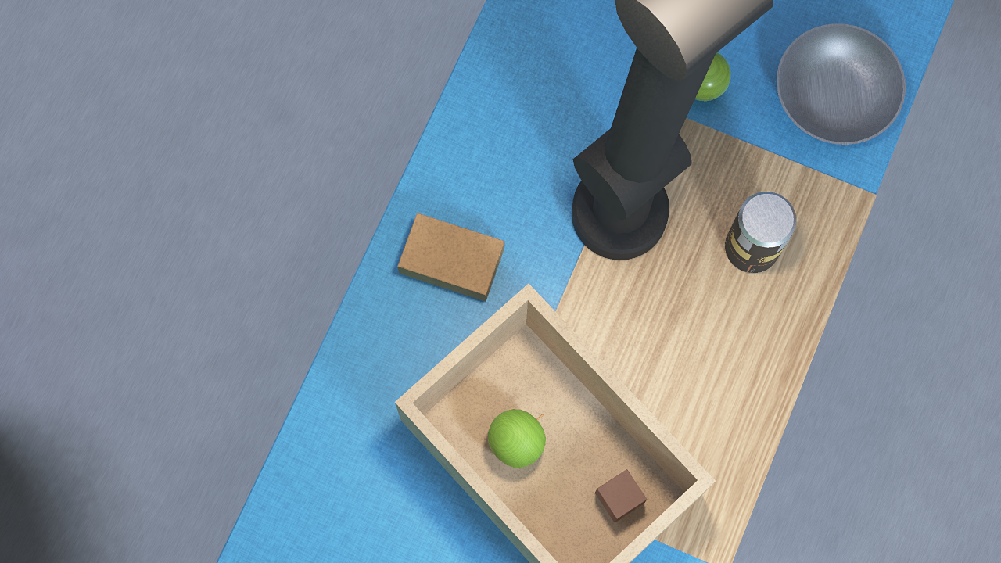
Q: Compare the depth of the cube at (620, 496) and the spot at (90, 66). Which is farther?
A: The spot at (90, 66).
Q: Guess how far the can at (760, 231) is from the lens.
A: About 6.1 feet.
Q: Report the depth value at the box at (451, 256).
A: About 6.4 feet.
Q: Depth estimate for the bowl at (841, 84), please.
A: About 6.6 feet.
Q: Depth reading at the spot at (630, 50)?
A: About 6.7 feet.
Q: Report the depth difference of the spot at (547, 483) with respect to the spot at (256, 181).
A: About -3.2 feet.
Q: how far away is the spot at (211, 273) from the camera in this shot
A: About 9.2 feet.
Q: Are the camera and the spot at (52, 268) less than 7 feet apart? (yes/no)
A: No.
